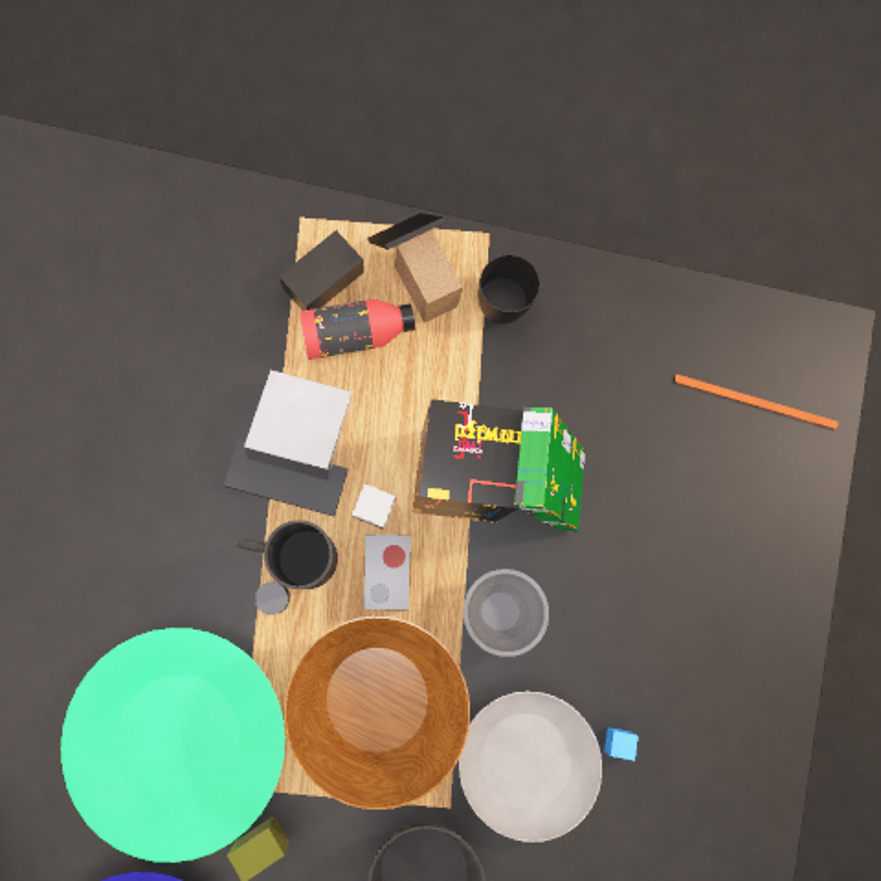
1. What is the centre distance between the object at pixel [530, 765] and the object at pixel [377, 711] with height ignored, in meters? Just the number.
0.166
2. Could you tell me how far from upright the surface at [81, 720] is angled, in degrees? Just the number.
67
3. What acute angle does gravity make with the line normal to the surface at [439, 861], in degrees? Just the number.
0
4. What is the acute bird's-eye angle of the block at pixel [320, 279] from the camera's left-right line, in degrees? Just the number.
42
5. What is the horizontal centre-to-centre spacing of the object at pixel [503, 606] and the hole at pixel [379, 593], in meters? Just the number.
0.130
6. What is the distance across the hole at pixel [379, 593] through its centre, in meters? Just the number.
0.019
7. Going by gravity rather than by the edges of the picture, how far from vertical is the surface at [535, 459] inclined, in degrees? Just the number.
68
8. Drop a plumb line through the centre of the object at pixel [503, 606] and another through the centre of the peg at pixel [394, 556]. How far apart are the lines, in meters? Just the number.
0.127
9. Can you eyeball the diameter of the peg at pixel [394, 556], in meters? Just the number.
0.024
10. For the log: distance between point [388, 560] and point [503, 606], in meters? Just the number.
0.139
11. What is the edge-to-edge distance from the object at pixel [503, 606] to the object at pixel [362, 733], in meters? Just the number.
0.038
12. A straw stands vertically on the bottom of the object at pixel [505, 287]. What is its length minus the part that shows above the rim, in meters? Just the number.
0.054
